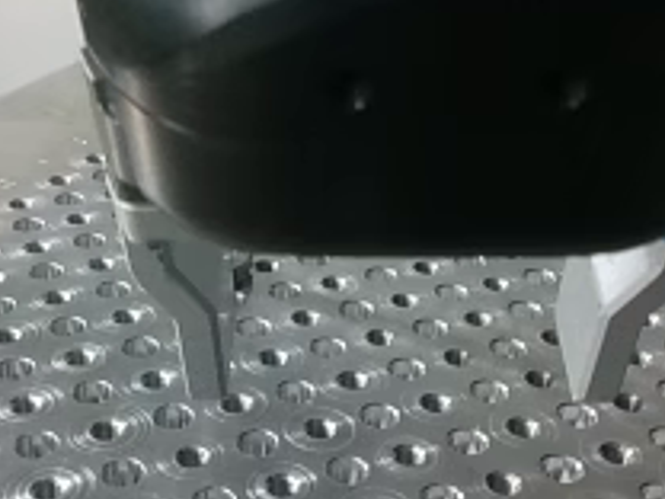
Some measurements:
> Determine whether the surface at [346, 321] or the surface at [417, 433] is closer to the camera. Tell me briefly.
The nearer one is the surface at [417, 433].
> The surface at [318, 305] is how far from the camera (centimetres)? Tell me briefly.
25.0 centimetres, roughly.
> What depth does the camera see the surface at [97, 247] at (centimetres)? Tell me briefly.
The depth is 26.9 centimetres.
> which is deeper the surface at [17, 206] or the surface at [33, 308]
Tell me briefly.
The surface at [17, 206] is deeper.
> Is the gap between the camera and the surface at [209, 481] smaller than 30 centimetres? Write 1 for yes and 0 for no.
1
